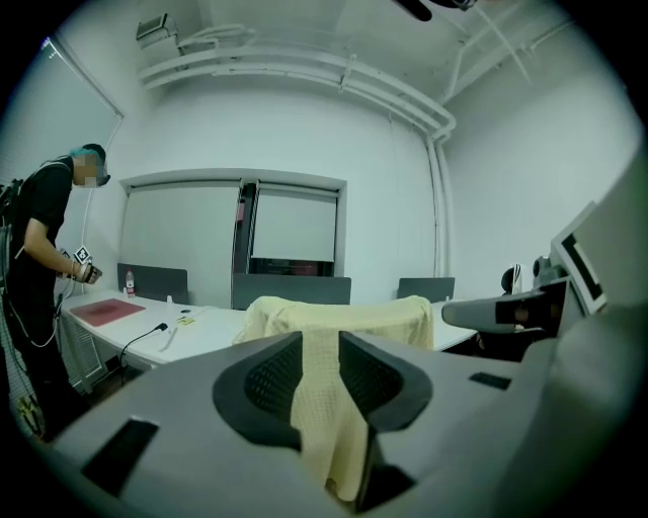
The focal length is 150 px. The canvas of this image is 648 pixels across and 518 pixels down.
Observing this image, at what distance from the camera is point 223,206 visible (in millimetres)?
1055

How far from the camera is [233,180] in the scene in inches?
42.18

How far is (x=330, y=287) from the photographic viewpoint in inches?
41.04

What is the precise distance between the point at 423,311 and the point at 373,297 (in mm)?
1045

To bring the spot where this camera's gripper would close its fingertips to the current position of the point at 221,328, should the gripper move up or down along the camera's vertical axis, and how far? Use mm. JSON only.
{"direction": "down", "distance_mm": 301}

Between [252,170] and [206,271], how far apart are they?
2.807ft

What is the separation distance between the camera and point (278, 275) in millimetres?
964

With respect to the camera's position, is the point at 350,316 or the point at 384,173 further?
the point at 384,173

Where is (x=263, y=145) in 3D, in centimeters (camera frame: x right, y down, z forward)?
(-46.7, -89.2, 99.6)

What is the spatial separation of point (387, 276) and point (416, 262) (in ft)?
1.231

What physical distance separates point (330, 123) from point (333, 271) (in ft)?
4.467

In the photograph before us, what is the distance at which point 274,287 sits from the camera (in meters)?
0.960

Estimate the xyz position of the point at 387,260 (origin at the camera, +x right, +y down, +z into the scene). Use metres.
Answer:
(0.540, 0.017, 1.238)

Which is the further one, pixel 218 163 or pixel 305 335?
pixel 218 163

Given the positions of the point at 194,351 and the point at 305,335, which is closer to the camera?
the point at 305,335

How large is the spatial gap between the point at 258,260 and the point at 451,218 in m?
2.014

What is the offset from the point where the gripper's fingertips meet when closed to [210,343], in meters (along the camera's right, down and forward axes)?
(-0.480, 0.302, 0.395)

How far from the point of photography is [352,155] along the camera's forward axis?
1.173 metres

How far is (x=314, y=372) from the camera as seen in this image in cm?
16.2

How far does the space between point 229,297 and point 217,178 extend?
0.980 meters

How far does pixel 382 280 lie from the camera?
122.5 cm

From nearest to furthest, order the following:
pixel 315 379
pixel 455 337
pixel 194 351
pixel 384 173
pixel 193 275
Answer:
pixel 315 379 < pixel 194 351 < pixel 455 337 < pixel 193 275 < pixel 384 173

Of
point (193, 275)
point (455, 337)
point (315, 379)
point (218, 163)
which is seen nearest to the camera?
point (315, 379)

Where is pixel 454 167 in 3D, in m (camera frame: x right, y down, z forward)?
(1.570, -1.098, 1.342)

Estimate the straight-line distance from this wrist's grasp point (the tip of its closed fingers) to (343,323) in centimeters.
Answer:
6.7

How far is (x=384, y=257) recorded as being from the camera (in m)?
1.231

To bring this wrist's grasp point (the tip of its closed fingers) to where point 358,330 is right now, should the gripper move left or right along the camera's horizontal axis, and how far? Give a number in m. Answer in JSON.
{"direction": "right", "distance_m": 0.034}
